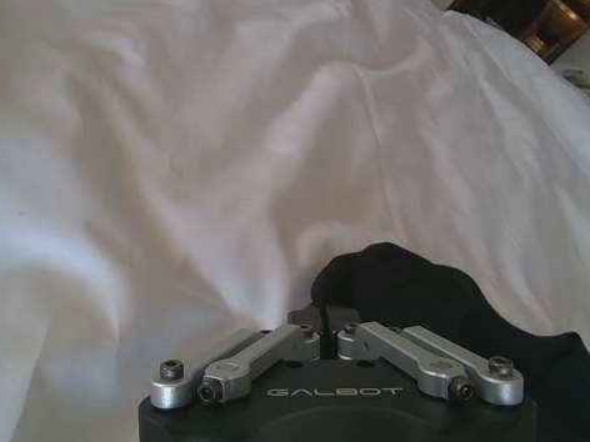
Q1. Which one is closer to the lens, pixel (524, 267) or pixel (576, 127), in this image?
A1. pixel (524, 267)

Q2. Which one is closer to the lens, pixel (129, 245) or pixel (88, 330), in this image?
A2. pixel (88, 330)

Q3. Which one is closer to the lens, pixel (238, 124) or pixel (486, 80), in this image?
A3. pixel (238, 124)

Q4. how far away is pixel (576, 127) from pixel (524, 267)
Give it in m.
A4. roughly 0.768 m

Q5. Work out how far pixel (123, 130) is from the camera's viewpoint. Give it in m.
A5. roughly 0.263 m

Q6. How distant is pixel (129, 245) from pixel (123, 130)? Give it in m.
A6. roughly 0.086 m

